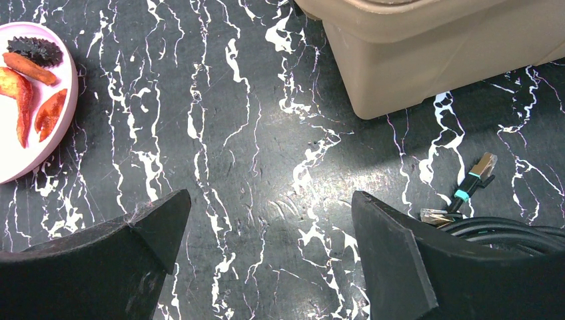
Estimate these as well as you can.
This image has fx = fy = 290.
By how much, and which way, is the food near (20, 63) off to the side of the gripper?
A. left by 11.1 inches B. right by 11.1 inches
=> A. left by 11.1 inches
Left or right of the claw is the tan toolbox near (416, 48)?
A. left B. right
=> B. right
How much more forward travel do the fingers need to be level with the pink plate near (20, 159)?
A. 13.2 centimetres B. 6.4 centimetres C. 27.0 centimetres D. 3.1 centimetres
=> A. 13.2 centimetres
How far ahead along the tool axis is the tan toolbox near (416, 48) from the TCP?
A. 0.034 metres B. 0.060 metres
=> B. 0.060 metres
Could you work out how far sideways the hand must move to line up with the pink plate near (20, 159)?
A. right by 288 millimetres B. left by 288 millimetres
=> B. left by 288 millimetres
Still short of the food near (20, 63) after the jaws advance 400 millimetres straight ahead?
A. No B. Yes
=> A. No
